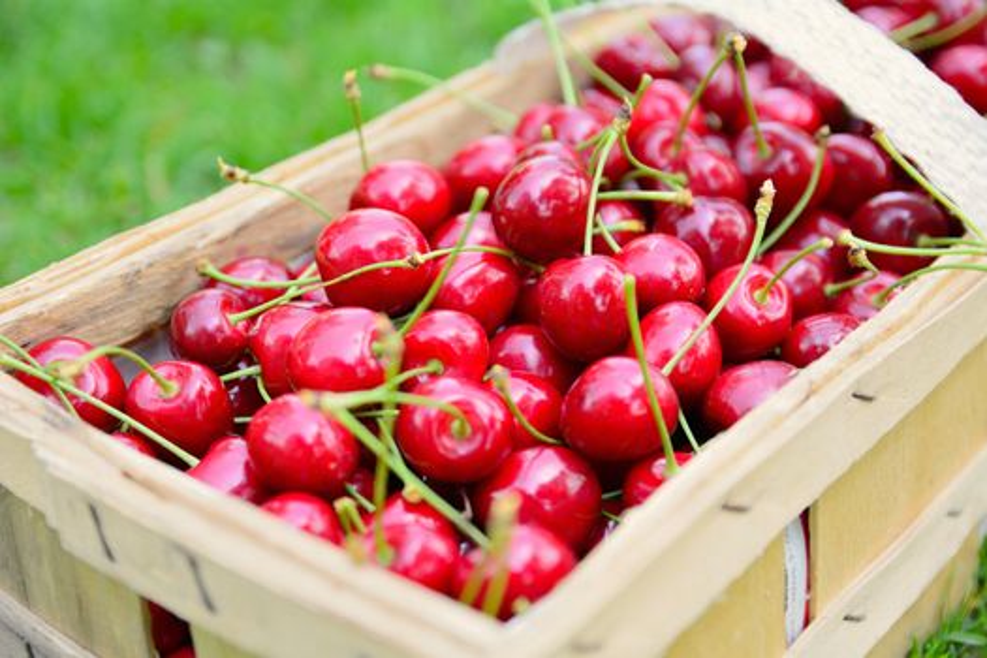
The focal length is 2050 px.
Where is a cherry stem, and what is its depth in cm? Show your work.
Position in the image: (647, 373)
Endpoints: (625, 275), (672, 474)
Span in the image = √((672 - 625)² + (474 - 275)²) = 204 px
True span ≈ 4.0 cm
Distance from the camera = focal length × true span / span in the image = 2050 × 4.0 / 204 = 40.2 cm
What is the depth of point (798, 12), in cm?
49.9
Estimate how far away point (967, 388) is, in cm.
49.6
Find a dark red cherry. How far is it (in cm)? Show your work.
Position in the image: (546, 491)
Endpoints: (487, 478), (598, 506)
Span in the image = √((598 - 487)² + (506 - 478)²) = 114 px
True span ≈ 2.3 cm
Distance from the camera = focal length × true span / span in the image = 2050 × 2.3 / 114 = 41.4 cm
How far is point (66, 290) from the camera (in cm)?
48.9
